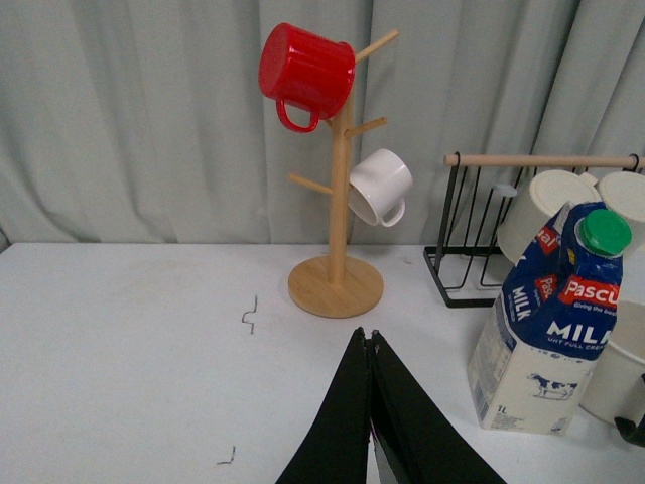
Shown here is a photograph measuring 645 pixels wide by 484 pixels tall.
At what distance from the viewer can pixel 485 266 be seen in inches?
21.50

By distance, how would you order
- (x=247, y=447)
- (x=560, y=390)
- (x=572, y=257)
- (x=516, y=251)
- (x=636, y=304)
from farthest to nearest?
(x=516, y=251), (x=636, y=304), (x=247, y=447), (x=560, y=390), (x=572, y=257)

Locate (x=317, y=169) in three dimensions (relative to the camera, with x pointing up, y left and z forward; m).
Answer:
(0.104, 0.006, 0.540)

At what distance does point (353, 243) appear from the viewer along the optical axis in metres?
0.637

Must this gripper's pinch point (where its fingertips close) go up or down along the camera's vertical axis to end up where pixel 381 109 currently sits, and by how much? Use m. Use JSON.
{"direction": "up", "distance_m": 0.191}

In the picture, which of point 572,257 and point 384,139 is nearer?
point 572,257

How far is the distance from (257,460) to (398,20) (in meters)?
0.460

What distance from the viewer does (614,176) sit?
451 mm

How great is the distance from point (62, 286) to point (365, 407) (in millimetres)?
584

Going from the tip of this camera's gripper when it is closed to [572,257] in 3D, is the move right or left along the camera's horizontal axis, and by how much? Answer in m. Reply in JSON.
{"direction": "right", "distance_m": 0.164}

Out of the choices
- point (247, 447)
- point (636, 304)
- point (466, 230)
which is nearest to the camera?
point (247, 447)

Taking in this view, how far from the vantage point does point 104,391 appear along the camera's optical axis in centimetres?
39.5

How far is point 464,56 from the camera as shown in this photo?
0.474 m

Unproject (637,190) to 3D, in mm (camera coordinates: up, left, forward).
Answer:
(64, -350, 442)

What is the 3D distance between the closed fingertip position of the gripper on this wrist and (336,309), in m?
0.388

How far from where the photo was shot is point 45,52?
450 millimetres

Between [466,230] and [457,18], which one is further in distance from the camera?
[466,230]

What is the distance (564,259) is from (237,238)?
454 mm

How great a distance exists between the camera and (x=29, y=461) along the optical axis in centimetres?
33.5

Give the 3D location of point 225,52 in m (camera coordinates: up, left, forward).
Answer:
(0.225, 0.112, 0.461)

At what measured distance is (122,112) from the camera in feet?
1.640

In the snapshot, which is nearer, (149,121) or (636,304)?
(636,304)

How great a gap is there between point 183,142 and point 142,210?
0.138 metres

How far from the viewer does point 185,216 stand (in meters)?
0.586

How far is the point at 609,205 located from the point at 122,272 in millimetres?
611

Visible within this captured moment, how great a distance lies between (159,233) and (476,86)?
49.1 cm

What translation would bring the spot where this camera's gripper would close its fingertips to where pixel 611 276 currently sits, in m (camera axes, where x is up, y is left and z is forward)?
(0.002, -0.182, 0.161)
